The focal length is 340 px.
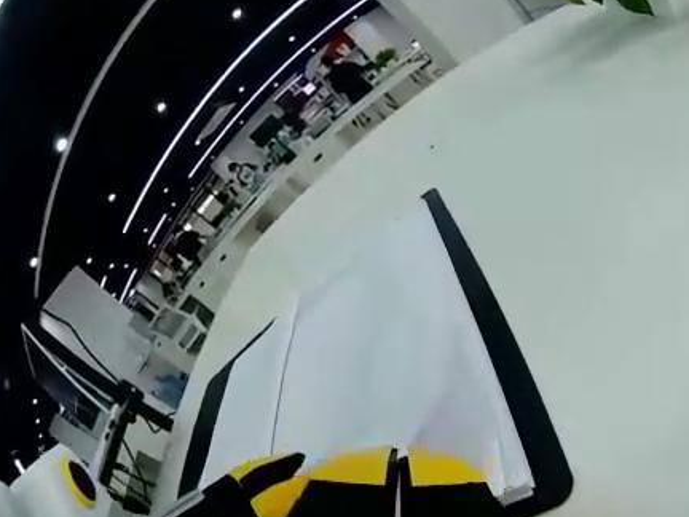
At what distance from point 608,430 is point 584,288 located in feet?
0.25

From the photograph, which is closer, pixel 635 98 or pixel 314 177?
pixel 635 98

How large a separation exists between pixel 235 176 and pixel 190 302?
11.162 feet

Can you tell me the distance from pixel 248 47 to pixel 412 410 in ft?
17.83

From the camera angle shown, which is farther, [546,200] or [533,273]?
[546,200]

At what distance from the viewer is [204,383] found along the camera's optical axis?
0.56 meters

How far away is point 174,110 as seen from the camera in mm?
4269

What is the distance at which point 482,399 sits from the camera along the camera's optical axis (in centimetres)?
13.3

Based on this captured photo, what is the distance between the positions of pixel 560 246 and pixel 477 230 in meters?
0.08

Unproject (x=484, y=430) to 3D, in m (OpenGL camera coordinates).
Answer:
(0.058, -0.072, -0.120)

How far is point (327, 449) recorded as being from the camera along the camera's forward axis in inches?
7.30

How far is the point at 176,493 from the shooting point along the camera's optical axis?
1.185 ft

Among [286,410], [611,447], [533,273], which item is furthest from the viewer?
[286,410]

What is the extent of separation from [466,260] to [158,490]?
62.7 centimetres

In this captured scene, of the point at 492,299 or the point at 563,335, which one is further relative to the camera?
the point at 492,299

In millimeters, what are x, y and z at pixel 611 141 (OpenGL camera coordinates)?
(196, 100, -187)

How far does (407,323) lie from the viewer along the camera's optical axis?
21.3 cm

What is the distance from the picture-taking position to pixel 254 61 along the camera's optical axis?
5533 mm

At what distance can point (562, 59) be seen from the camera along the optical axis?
366mm

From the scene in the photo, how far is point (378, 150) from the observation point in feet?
2.32

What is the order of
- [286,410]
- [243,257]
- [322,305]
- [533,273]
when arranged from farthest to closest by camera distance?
1. [243,257]
2. [322,305]
3. [286,410]
4. [533,273]

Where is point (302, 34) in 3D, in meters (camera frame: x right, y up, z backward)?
(-0.949, 4.295, -5.379)

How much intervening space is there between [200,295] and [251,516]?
304.5 cm
